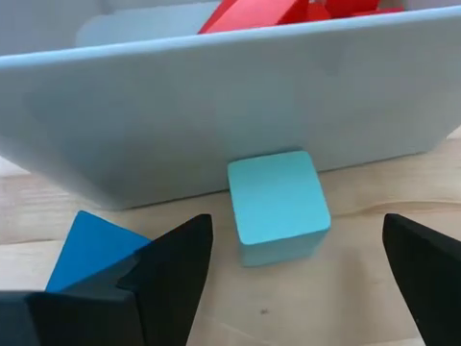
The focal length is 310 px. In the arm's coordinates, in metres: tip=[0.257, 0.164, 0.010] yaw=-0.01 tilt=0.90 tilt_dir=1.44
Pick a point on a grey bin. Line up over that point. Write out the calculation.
Grey bin: pixel (244, 107)
Going straight down, the gripper lands at: (293, 230)
Gap right in the image ≈ -0.022 m
Gap up in the image ≈ 0.021 m
Image right, in the arm's axes = (cos(yaw), sin(yaw)) = (cos(-0.01), sin(-0.01)) = (1.000, -0.010)
Image up, in the arm's axes = (-sin(yaw), cos(yaw)) = (0.010, 1.000)
Move = gap right * image right + gap up * image up = -0.022 * (1.000, -0.010) + 0.021 * (0.010, 1.000) = (-0.022, 0.021) m
Target = tip + move = (0.257, 0.164) + (-0.022, 0.021) = (0.235, 0.185) m
Length of the move = sqrt((-0.022)^2 + 0.021^2) = 0.030 m
Already lined up (within 0.02 m)? 0.030 >= 0.02, so no
